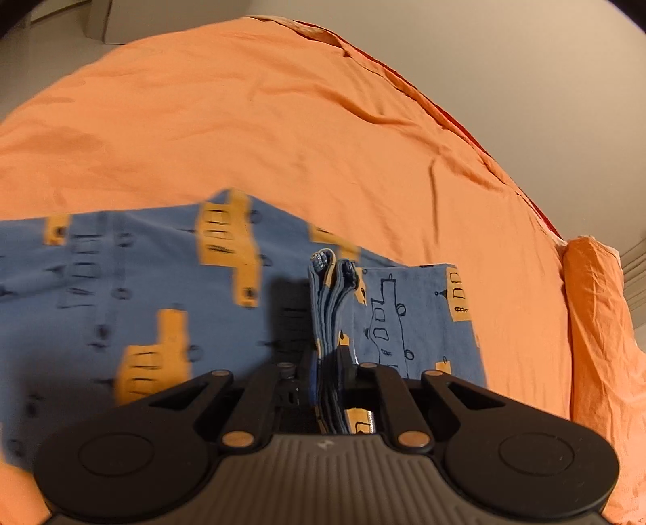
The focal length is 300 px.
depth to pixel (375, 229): 28.6 centimeters.
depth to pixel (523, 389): 32.1 centimeters.
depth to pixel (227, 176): 22.0 centimeters.
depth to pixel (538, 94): 101.0 centimeters.
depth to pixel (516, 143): 125.3 centimeters.
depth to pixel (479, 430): 6.1 centimeters.
